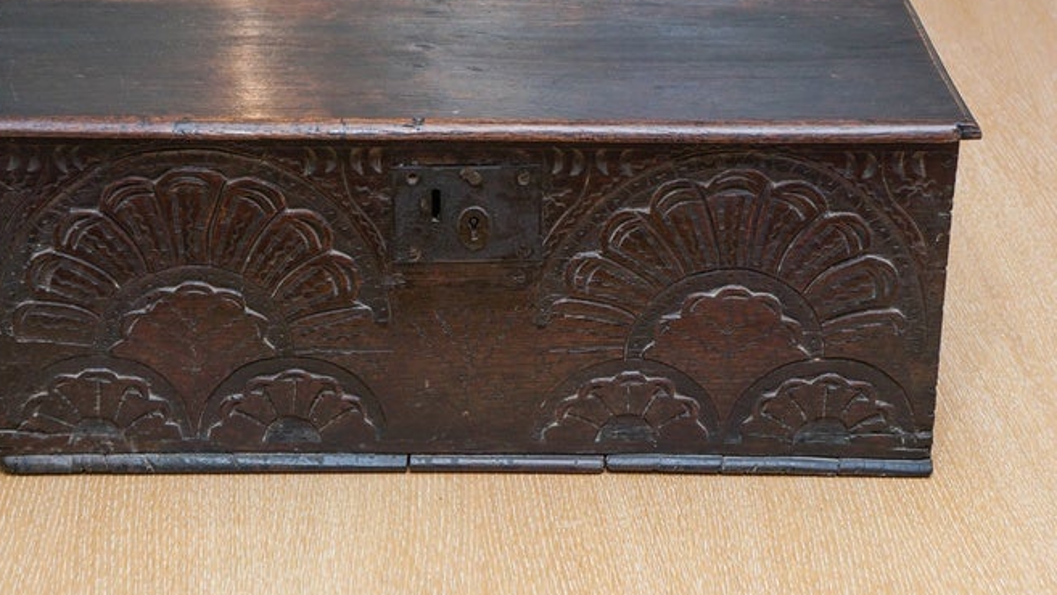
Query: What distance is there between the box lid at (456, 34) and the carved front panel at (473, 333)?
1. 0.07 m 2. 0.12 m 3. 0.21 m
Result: 3. 0.21 m
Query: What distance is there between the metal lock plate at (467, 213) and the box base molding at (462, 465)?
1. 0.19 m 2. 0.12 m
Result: 1. 0.19 m
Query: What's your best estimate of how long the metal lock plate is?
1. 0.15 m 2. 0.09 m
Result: 2. 0.09 m
